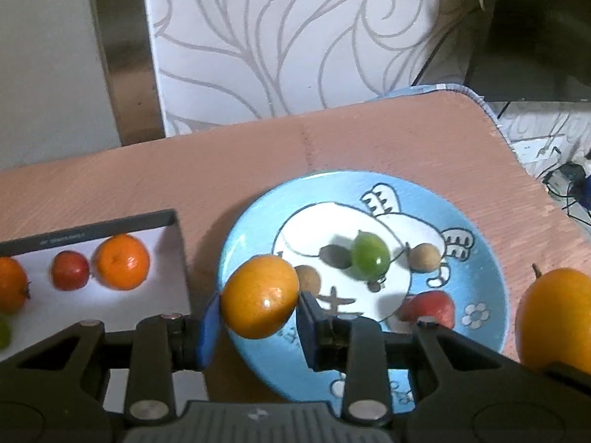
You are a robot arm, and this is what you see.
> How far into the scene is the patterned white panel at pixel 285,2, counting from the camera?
16.6 inches
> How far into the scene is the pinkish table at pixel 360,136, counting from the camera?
15.7 inches
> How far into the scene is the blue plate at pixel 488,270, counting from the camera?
9.4 inches
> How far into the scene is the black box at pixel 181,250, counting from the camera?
9.9 inches
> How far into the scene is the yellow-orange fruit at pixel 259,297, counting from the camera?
5.3 inches
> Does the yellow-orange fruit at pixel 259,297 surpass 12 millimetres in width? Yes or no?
Yes
